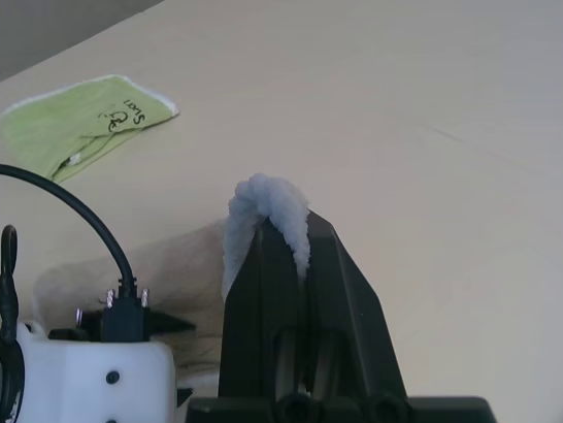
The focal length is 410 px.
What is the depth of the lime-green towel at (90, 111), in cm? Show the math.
Real span ≈ 16.3 cm
Edge pixels: (14, 156), (137, 85)
Span in the image = √((137 - 14)² + (156 - 85)²) = 142 px
Depth = focal length × real span / span in the image = 410 × 16.3 / 142 = 47.1 cm
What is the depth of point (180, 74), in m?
0.560
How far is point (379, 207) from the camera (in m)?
0.364
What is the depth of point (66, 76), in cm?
60.4
